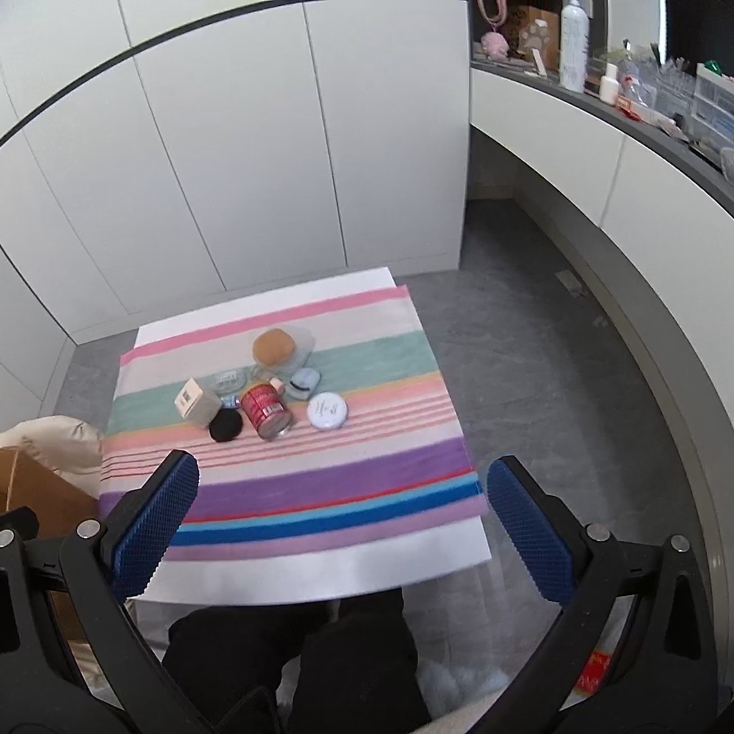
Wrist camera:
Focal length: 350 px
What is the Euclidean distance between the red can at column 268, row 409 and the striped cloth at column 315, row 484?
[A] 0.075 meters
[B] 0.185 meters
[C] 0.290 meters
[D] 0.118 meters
[D]
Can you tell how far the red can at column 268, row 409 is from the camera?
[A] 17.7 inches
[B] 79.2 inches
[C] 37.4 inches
[A]
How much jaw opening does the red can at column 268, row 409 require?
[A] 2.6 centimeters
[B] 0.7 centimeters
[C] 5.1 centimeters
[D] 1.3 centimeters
[C]
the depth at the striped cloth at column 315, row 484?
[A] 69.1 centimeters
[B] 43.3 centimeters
[B]
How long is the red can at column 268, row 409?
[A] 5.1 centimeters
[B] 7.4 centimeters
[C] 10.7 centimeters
[B]
